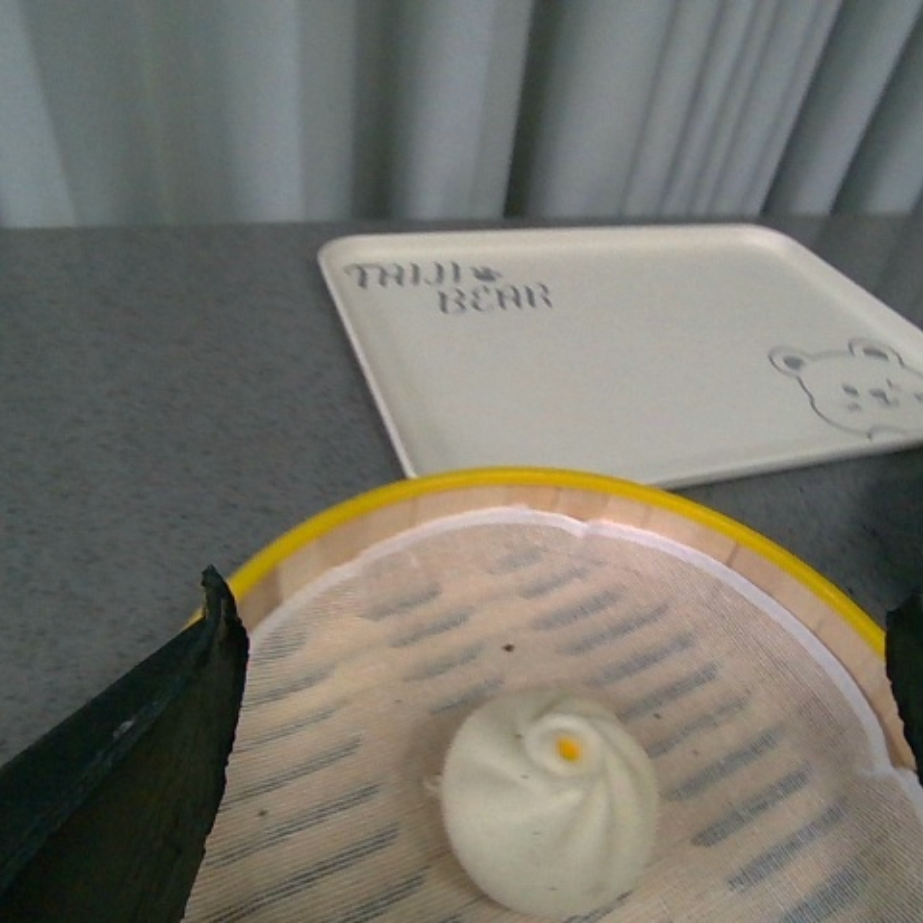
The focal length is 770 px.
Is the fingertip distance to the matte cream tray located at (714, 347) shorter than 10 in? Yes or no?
No

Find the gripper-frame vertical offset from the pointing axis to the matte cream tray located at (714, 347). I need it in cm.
10.8 cm down

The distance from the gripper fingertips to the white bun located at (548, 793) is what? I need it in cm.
10.1 cm

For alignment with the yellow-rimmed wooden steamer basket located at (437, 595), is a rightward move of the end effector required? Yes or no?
No

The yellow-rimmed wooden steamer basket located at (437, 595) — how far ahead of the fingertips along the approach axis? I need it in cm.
13.2 cm

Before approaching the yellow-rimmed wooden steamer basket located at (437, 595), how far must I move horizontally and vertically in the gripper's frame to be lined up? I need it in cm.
2.7 cm left, 10.0 cm down

